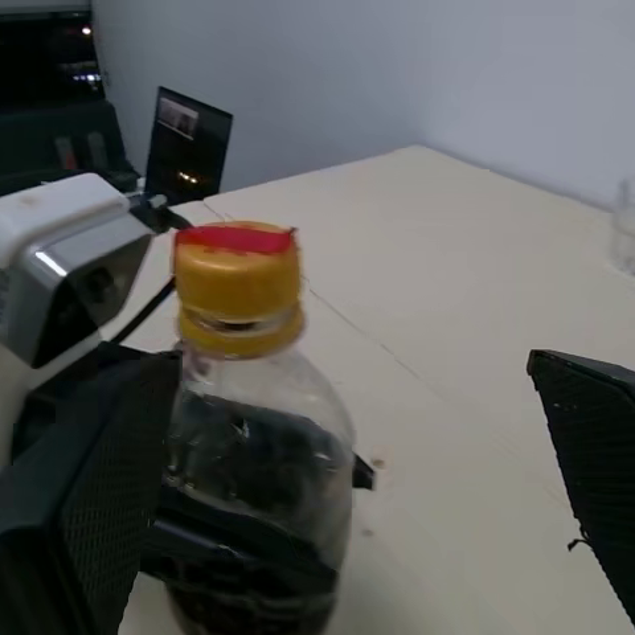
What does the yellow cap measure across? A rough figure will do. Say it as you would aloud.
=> Three centimetres.
